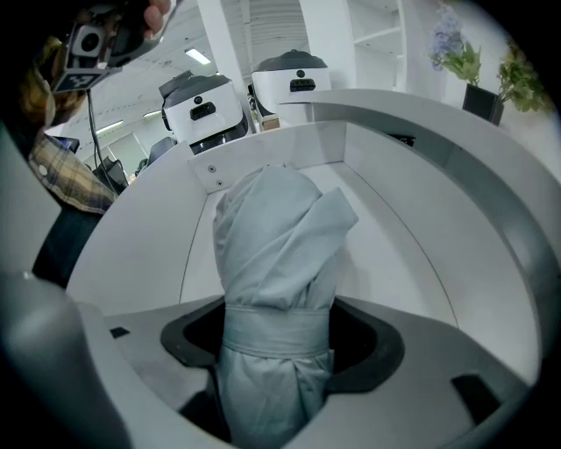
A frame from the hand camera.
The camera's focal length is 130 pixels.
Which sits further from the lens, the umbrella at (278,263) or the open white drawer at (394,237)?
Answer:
The open white drawer.
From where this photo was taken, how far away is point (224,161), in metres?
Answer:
Roughly 0.210 metres.
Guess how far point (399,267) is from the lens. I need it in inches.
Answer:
Roughly 4.1 inches.
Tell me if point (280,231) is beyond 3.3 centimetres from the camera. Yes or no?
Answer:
Yes.
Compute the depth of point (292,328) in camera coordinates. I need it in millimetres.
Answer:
Roughly 68 millimetres.
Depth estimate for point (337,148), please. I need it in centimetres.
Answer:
Roughly 21.6 centimetres.
